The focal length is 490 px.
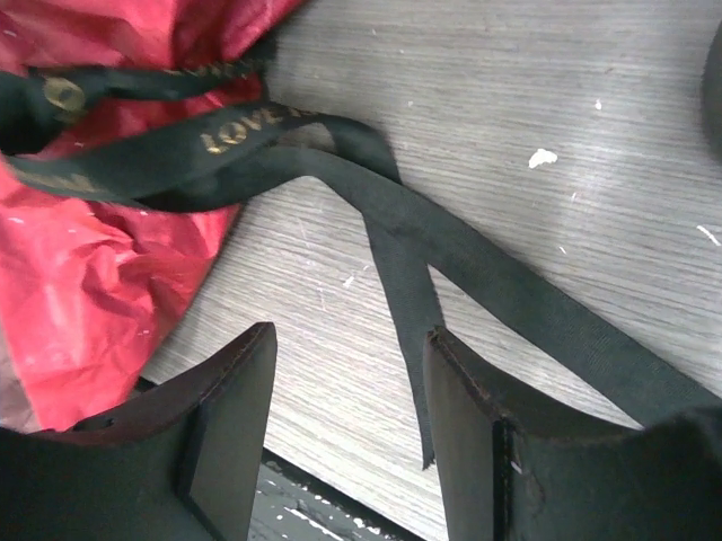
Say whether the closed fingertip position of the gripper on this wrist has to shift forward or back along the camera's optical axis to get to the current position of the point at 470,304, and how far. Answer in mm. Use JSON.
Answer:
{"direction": "forward", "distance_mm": 68}

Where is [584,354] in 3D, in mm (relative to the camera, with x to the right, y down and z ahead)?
(90, 34, 195)

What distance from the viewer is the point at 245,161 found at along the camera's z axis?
0.221 m

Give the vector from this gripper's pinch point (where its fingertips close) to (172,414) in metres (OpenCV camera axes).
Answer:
(-0.026, 0.003, -0.072)

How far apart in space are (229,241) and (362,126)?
107 mm

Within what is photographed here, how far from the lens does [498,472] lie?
0.072 meters

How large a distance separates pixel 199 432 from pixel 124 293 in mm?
200

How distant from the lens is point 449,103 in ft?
0.696

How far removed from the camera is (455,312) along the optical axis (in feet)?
0.727

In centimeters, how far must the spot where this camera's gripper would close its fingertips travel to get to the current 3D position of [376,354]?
9.8

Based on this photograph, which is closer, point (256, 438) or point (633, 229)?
point (256, 438)

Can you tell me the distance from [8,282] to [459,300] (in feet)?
0.710

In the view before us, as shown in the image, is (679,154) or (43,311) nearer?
(679,154)

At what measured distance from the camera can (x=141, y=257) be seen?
0.806 ft

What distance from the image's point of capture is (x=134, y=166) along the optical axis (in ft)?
0.633

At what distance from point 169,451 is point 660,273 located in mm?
181

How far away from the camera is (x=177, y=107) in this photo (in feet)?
0.690

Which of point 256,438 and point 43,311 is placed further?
point 43,311

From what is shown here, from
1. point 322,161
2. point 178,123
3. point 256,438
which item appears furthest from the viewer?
point 322,161

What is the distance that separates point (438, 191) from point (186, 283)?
0.148 metres

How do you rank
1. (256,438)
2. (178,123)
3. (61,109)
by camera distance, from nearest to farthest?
(256,438), (61,109), (178,123)

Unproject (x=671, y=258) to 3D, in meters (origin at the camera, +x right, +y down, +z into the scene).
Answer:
(0.114, -0.004, 0.179)

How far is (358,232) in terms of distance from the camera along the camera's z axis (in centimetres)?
24.1

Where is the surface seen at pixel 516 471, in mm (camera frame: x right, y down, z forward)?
(20, 26, 63)

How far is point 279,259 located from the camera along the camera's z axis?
26.7 centimetres

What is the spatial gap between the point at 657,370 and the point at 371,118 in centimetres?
16.0

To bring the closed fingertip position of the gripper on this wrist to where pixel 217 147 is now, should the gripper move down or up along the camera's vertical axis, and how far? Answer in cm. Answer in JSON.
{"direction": "up", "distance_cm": 7.2}
